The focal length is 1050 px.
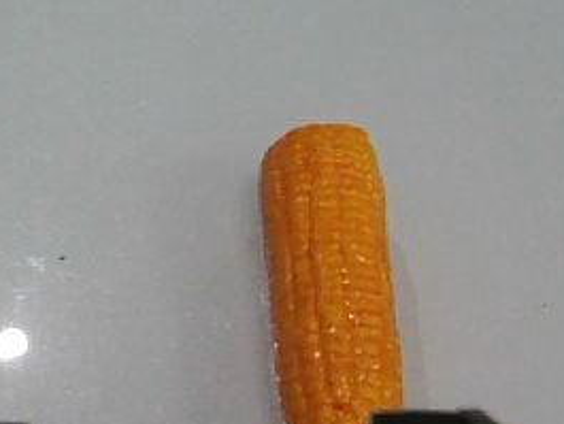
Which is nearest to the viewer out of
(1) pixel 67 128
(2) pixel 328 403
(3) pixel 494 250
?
(2) pixel 328 403

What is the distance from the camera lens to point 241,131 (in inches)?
16.86

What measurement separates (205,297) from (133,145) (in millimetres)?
79

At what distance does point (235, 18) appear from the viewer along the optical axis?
1.539 feet

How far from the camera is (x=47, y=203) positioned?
1.319ft

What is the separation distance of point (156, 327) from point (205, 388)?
0.099 ft

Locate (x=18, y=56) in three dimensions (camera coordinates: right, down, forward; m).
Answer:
(-0.116, -0.068, 0.451)

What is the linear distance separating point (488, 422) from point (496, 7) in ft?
1.27

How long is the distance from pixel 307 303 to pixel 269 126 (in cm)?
11.8

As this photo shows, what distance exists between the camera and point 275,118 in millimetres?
433

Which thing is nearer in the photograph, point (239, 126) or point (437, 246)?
point (437, 246)

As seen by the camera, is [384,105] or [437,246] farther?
[384,105]

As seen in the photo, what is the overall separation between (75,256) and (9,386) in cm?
5.7

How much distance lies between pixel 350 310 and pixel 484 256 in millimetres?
83

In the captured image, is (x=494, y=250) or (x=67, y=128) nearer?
(x=494, y=250)

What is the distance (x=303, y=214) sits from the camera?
0.35 metres

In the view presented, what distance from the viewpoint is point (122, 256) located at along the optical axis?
38.8cm

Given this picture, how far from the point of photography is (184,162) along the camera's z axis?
0.42 m

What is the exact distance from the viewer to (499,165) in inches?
16.55

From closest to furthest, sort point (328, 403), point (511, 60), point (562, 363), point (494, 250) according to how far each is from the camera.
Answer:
1. point (328, 403)
2. point (562, 363)
3. point (494, 250)
4. point (511, 60)

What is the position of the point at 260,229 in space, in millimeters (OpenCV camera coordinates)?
(-8, 6, 398)

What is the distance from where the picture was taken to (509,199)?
1.345ft

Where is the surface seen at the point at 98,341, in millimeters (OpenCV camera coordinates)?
(-64, 46, 365)
